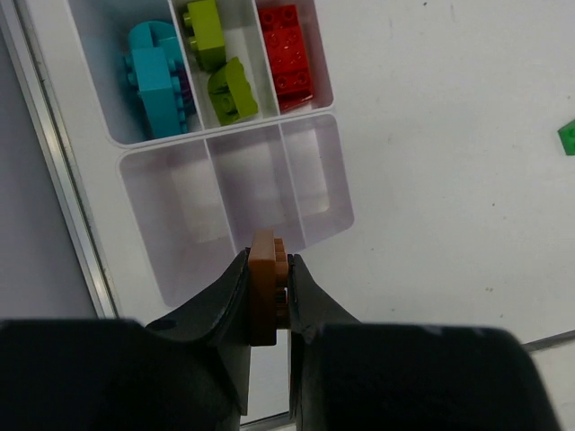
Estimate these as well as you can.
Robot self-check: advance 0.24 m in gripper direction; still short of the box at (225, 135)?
No.
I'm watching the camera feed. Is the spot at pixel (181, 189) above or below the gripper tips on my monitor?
Above.
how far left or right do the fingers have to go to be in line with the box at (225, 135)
0.033 m to the left.
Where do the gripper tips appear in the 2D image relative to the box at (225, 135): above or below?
Below.
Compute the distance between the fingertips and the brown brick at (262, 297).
0.033 m.
